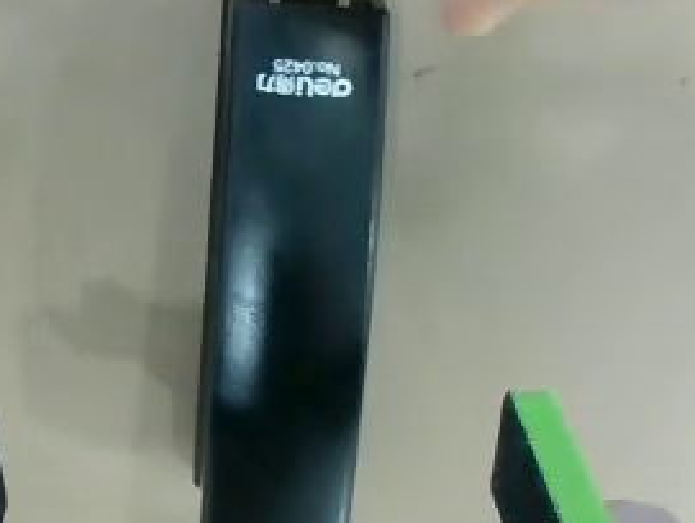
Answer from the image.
- What's the depth to the point at 534,180?
(1) 0.313 metres
(2) 0.205 metres
- (2)
- what is distance of the stapler at pixel 291,321 to the camera
(1) 0.281 metres
(2) 0.497 metres
(3) 0.159 metres
(4) 0.090 metres
- (3)
- which one is more distant the point at 368,273 or the point at 611,349
(1) the point at 611,349
(2) the point at 368,273
- (1)
- Could you work out the distance between the stapler at pixel 291,321 and the point at 534,180?
(1) 0.051 metres
(2) 0.074 metres
(3) 0.035 metres
- (2)
- Depth to the point at 265,511, please.
(1) 0.301 metres
(2) 1.001 metres
(3) 0.549 metres
(4) 0.165 metres
- (4)
- Tell me how far into the scene the point at 565,439 sits, measured from the camera.
(1) 0.076 metres
(2) 0.128 metres
- (2)
- Now find how far the point at 85,344 is from the point at 524,70.
(1) 0.063 metres
(2) 0.116 metres
(3) 0.034 metres
- (2)
